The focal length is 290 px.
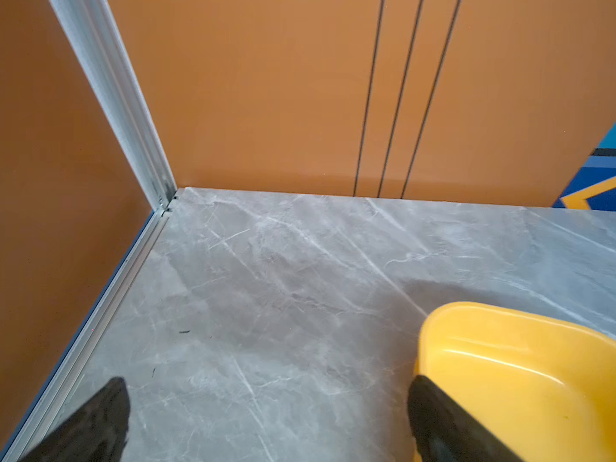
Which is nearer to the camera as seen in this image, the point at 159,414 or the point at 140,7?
the point at 159,414

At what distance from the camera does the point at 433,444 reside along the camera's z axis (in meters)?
0.089

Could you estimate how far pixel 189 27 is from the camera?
0.337 m

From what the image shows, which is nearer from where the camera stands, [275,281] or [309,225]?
[275,281]

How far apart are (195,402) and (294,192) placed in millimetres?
325

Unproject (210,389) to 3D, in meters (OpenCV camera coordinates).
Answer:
(-0.099, 0.148, 0.281)

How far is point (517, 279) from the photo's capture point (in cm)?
37.2

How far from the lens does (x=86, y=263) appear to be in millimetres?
361

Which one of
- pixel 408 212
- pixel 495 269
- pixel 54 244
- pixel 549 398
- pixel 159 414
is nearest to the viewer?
pixel 159 414

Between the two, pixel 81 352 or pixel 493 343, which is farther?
pixel 81 352

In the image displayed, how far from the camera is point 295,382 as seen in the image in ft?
0.948

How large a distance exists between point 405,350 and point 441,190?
253mm

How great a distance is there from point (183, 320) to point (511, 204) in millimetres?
487

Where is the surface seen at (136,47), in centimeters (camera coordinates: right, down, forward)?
(-22.9, -22.8, 35.6)

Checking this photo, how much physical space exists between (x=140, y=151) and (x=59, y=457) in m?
0.464

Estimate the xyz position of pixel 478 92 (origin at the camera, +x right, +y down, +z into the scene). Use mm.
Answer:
(197, -153, 370)

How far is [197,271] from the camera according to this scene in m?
0.372

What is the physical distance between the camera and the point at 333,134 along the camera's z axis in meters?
0.421

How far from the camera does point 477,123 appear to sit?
0.395 metres

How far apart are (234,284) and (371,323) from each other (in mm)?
167

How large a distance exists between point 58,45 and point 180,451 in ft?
1.387

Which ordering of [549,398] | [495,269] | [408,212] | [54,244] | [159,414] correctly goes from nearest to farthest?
1. [159,414]
2. [549,398]
3. [54,244]
4. [495,269]
5. [408,212]

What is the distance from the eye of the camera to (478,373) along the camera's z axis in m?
0.298
